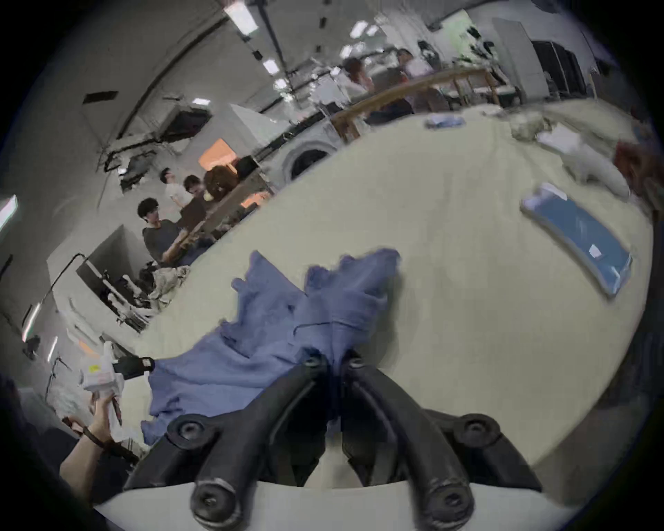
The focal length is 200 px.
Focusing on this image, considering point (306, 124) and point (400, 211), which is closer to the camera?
point (400, 211)

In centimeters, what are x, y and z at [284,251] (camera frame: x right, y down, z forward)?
(-9.6, -2.9, 38.5)

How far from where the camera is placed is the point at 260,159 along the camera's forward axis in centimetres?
119.1

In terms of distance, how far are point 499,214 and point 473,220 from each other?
0.110ft

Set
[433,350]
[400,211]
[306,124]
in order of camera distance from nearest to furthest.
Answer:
[433,350] → [400,211] → [306,124]

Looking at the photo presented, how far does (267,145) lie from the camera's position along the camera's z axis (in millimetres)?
1145

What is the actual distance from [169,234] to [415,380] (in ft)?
7.361

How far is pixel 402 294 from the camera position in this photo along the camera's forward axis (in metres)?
0.181

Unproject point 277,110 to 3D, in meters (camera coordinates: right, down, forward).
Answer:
(-2.030, -5.775, 5.624)

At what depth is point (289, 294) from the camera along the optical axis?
0.255m

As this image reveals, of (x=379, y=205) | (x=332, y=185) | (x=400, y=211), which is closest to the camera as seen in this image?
(x=400, y=211)

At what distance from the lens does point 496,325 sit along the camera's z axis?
0.112 m

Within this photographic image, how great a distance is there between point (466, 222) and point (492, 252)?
0.054 meters

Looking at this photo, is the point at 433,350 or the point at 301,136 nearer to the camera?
the point at 433,350

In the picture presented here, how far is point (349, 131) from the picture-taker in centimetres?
119.1

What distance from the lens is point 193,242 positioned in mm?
1594

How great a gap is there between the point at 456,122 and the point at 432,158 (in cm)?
28.7

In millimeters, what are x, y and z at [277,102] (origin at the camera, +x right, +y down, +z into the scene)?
(-2013, -6032, 5463)

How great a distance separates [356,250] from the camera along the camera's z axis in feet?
0.861

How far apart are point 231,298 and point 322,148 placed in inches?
48.01

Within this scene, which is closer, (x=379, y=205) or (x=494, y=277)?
(x=494, y=277)

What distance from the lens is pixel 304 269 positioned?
0.982 ft

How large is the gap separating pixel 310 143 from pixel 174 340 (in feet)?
4.345
